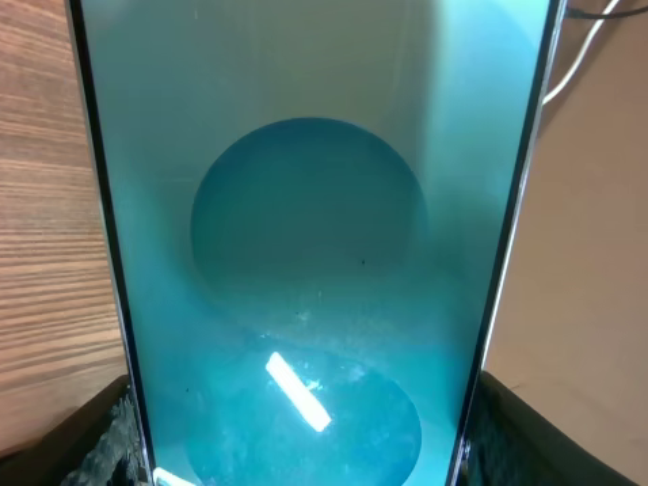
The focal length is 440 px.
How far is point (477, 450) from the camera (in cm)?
8.0
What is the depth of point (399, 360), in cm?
8.4
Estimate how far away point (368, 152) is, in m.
0.072
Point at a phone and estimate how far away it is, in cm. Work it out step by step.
Pixel: (312, 124)
Edge pixels: (109, 241), (510, 241)
Size in pixels = 510 − 109 = 401 px
Physical size ≈ 6.9 cm
Distance = focal length × physical size ÷ size in pixels = 440 × 6.9 ÷ 401 = 7.6 cm
